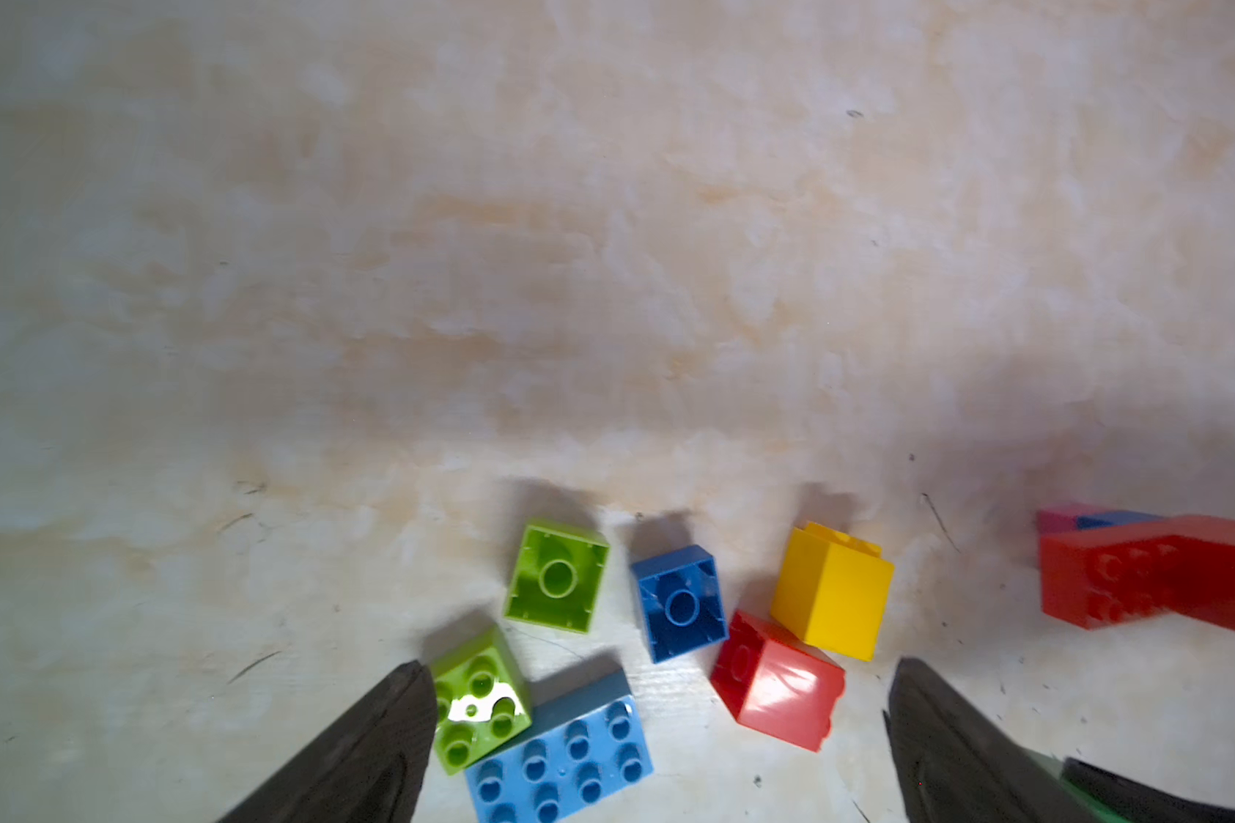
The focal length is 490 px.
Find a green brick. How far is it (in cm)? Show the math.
Location: (562, 556)
Opposite edges: (515, 565), (598, 585)
Apparent size = sqrt((598 - 515)^2 + (585 - 565)^2) = 85 px
Real size: about 3.2 cm
Distance from the camera = focal length * real size / apparent size = 490 * 3.2 / 85 = 18.4 cm
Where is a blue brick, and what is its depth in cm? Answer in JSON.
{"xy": [577, 758], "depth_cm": 17.8}
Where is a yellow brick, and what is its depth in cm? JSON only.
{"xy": [835, 577], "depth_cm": 19.6}
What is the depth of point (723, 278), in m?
0.220
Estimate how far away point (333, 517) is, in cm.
18.1
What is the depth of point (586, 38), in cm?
20.6
